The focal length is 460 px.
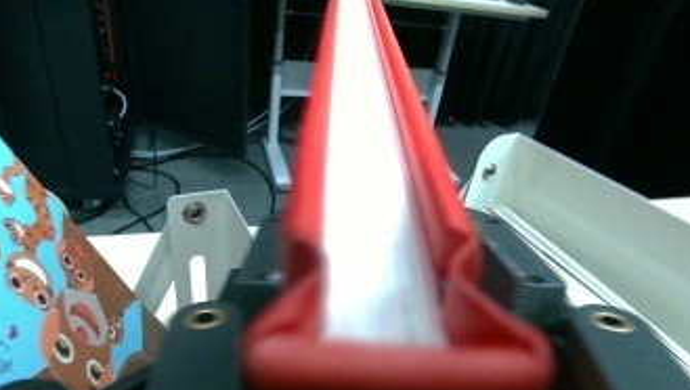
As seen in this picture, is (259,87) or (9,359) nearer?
(9,359)

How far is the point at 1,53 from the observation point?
3.745 feet

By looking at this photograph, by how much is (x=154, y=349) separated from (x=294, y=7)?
1.92m

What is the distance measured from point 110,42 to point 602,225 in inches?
76.15

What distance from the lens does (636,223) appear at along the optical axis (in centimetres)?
20.9

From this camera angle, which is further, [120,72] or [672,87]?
[120,72]

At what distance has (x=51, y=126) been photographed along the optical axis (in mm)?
1269

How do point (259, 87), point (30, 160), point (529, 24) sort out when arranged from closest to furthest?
point (30, 160) < point (259, 87) < point (529, 24)

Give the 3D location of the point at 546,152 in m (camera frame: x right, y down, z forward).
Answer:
(0.107, -0.023, 0.244)

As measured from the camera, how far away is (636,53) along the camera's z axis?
152.6cm

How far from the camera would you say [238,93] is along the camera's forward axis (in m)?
1.65

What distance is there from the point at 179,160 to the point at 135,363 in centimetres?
178.8

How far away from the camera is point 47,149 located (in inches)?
51.01

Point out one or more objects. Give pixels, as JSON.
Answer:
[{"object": "red book", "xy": [389, 277]}]

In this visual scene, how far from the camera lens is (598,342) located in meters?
0.07

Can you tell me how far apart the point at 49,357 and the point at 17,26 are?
52.44 inches

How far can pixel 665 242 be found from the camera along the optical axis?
0.20 metres

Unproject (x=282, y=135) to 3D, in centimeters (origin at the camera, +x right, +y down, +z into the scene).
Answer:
(-30.6, -28.9, 222.8)
